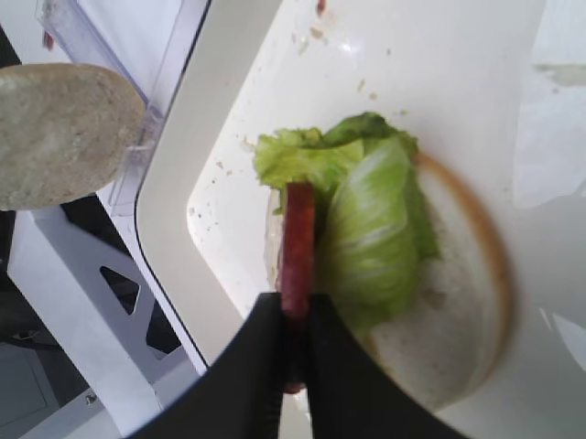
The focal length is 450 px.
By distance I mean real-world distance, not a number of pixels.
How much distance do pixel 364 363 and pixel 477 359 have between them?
58 millimetres

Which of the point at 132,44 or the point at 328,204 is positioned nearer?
the point at 328,204

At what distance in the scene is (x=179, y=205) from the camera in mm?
232

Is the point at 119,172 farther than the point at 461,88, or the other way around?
the point at 119,172

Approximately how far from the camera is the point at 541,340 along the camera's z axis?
0.414 feet

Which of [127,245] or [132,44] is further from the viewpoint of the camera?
[127,245]

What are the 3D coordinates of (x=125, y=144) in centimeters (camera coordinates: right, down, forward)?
(-9.1, -3.3, 24.1)

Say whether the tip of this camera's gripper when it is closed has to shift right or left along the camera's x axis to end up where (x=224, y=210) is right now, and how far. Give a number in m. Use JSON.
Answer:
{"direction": "left", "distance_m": 0.034}

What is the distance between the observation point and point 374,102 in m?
0.150

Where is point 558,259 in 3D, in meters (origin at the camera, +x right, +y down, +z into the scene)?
(0.070, 0.014, 0.120)

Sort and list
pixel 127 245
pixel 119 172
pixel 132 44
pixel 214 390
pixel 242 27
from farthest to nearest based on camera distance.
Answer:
pixel 127 245
pixel 132 44
pixel 119 172
pixel 242 27
pixel 214 390

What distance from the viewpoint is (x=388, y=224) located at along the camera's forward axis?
0.390 ft

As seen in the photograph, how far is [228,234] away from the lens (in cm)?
21.7

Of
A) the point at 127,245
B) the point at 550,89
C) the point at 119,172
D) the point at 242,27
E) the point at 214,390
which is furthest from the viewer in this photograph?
the point at 127,245

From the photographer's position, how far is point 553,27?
11.2 centimetres

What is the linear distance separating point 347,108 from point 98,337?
0.375 m

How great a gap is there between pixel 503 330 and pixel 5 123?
0.671 feet

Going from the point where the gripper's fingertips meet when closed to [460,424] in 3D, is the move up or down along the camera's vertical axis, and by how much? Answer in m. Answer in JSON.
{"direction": "down", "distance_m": 0.039}

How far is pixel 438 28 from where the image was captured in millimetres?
131

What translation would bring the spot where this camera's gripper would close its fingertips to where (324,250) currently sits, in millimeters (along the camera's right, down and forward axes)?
(8, -20, 7)

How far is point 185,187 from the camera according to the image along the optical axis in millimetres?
226

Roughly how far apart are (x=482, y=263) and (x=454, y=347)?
0.027 meters

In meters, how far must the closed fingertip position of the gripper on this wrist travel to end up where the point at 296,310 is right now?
0.018

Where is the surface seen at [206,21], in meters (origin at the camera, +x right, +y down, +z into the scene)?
(-0.033, -0.068, 0.165)

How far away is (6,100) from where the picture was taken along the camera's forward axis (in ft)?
0.602

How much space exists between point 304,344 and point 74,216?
33.1 cm
